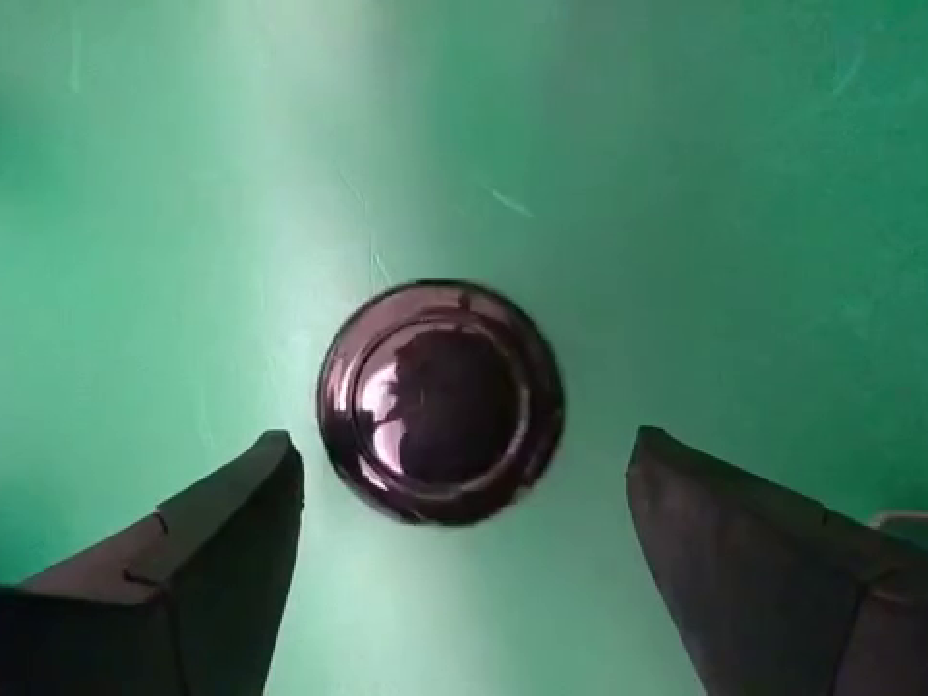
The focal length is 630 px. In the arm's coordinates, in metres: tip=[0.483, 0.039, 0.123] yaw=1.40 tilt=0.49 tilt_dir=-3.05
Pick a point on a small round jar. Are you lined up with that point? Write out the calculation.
Small round jar: at (441, 401)
Going straight down, the gripper lands at: (464, 463)
Offset right in the picture ≈ -0.004 m
Offset up in the picture ≈ 0.011 m
Picture right, in the arm's axes = (cos(yaw), sin(yaw)) = (cos(1.40), sin(1.40)) = (0.170, 0.985)
Picture up, in the arm's axes = (-sin(yaw), cos(yaw)) = (-0.985, 0.170)
Move = offset right × picture right + offset up × picture up = -0.004 × (0.170, 0.985) + 0.011 × (-0.985, 0.170) = (-0.012, -0.002) m
New position = tip + move = (0.483, 0.039) + (-0.012, -0.002) = (0.471, 0.037) m
Distance to move = √((-0.012)² + (-0.002)²) = 0.012 m
Lined up (within 0.02 m)? 0.012 < 0.02, so yes
